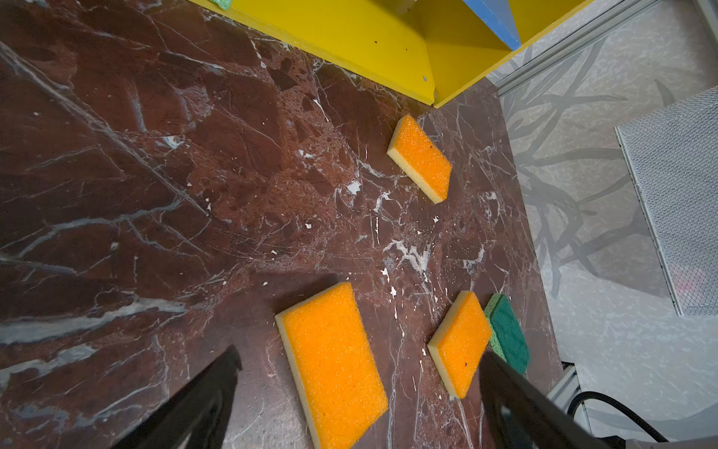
Q: Would a rightward sideways sweep of the gripper, in the camera's view, be the direction that could clip the green-topped sponge at 507,340?
A: Yes
Q: To approach the green-topped sponge at 507,340 from its side facing away from the gripper, should you come in from the right or left, in the camera's view?
A: Right
Q: If the camera fired its flash, would the green-topped sponge at 507,340 catch less of that light than the orange sponge at 333,365?
A: Yes
